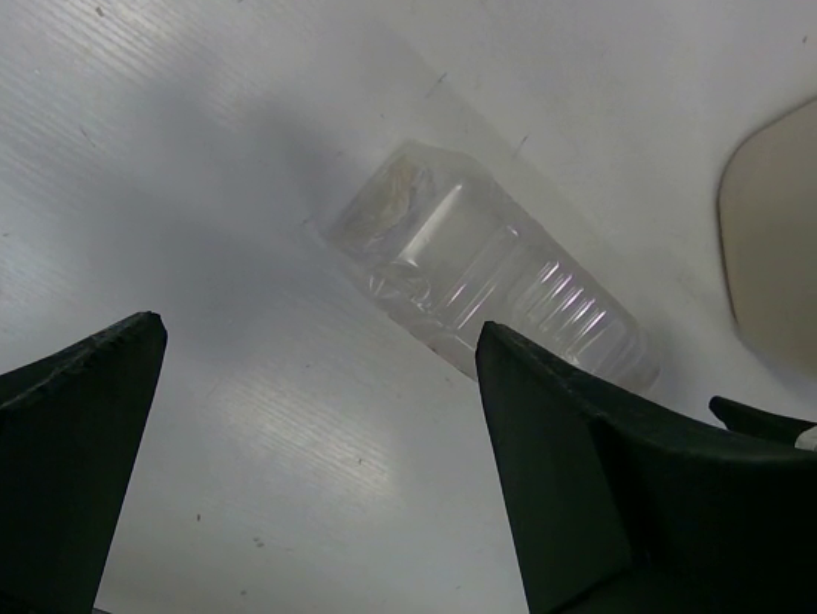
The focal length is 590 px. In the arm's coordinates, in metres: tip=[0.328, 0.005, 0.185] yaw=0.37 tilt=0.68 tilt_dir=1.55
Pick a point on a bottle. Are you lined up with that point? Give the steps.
Bottle: pixel (438, 246)
Spot straight below the gripper: (237, 212)
Offset right in the picture ≈ 0.079 m
Offset up in the picture ≈ -0.005 m
Picture right, in the arm's axes = (cos(yaw), sin(yaw)) = (cos(0.37), sin(0.37)) = (0.932, 0.362)
Picture up, in the arm's axes = (-sin(yaw), cos(yaw)) = (-0.362, 0.932)
Move = offset right · picture right + offset up · picture up = 0.079 · (0.932, 0.362) + (-0.005) · (-0.362, 0.932) = (0.075, 0.024) m
Target = tip + move = (0.328, 0.005) + (0.075, 0.024) = (0.403, 0.029) m
Distance to move = √(0.075² + 0.024²) = 0.079 m
Lined up (within 0.02 m)? 0.079 ≥ 0.02, so no
